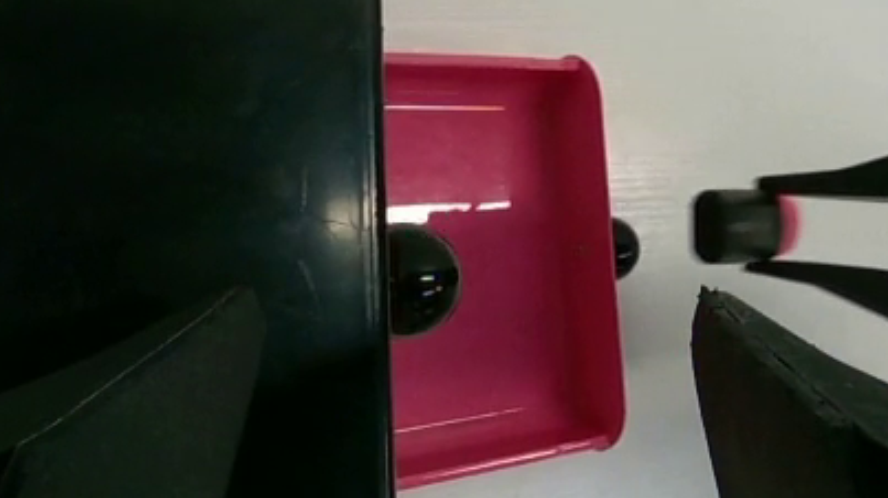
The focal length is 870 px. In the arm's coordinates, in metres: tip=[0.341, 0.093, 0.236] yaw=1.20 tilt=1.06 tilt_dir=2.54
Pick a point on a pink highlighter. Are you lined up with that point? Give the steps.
Pink highlighter: pixel (745, 225)
Spot straight below the gripper: (394, 315)
Error right in the image ~ 0.129 m
Error up in the image ~ 0.029 m
Image right, in the arm's axes = (cos(yaw), sin(yaw)) = (cos(1.20), sin(1.20)) = (0.362, 0.932)
Image up, in the arm's axes = (-sin(yaw), cos(yaw)) = (-0.932, 0.362)
Move = error right * image right + error up * image up = 0.129 * (0.362, 0.932) + 0.029 * (-0.932, 0.362) = (0.020, 0.131) m
Target = tip + move = (0.341, 0.093) + (0.020, 0.131) = (0.361, 0.224) m
Distance to move = sqrt(0.020**2 + 0.131**2) = 0.133 m
Lined up (within 0.02 m)? 0.133 >= 0.02, so no
